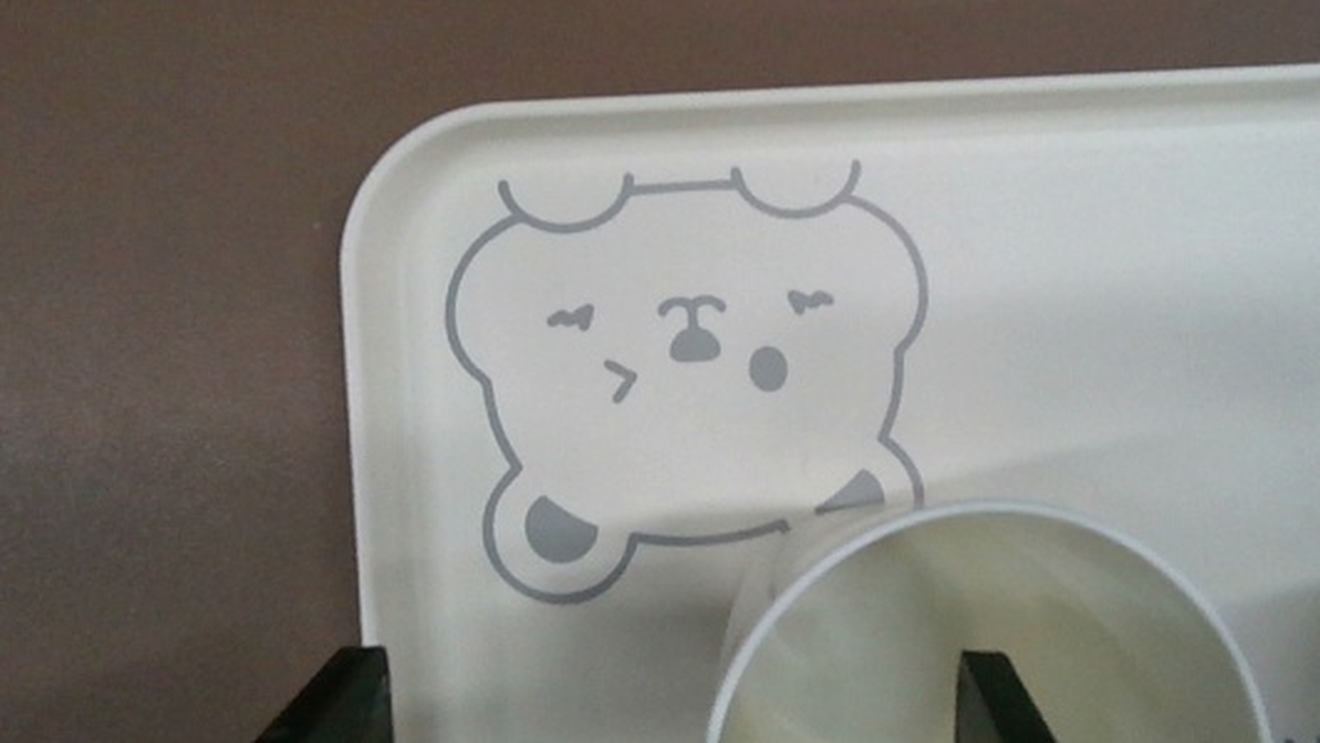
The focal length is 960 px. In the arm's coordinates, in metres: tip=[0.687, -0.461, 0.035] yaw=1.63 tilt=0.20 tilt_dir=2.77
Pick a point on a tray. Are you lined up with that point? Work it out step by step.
Tray: at (1123, 231)
Spot straight below the gripper: (670, 651)
Gap right in the picture ≈ 0.103 m
Gap up in the picture ≈ 0.088 m
Picture right, in the arm's axes = (cos(yaw), sin(yaw)) = (cos(1.63), sin(1.63)) = (-0.059, 0.998)
Picture up, in the arm's axes = (-sin(yaw), cos(yaw)) = (-0.998, -0.059)
Move = gap right * picture right + gap up * picture up = 0.103 * (-0.059, 0.998) + 0.088 * (-0.998, -0.059) = (-0.094, 0.098) m
New position = tip + move = (0.687, -0.461) + (-0.094, 0.098) = (0.593, -0.363) m
Distance to move = sqrt((-0.094)^2 + 0.098^2) = 0.136 m
Lined up (within 0.02 m)? 0.136 >= 0.02, so no
